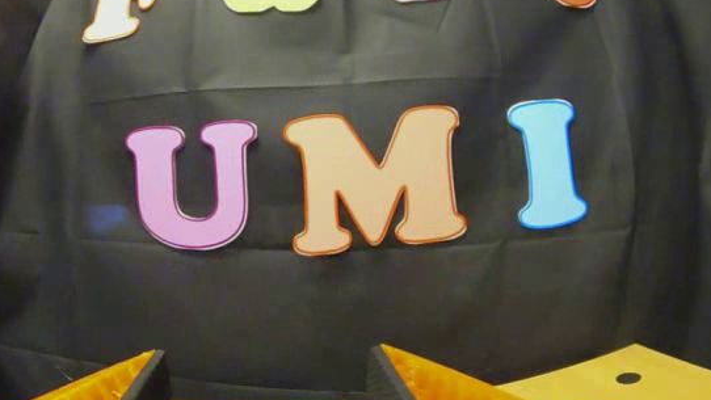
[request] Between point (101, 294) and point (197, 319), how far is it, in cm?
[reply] Just about 23.3 cm.
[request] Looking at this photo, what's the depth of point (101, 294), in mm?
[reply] Close to 770 mm.
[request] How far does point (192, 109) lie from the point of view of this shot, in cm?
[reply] 80.7 cm or so.
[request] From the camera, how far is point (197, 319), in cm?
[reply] Point (197, 319) sits about 77.5 cm away.
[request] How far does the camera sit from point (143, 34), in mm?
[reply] 833 mm.
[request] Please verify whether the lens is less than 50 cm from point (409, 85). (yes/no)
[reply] No
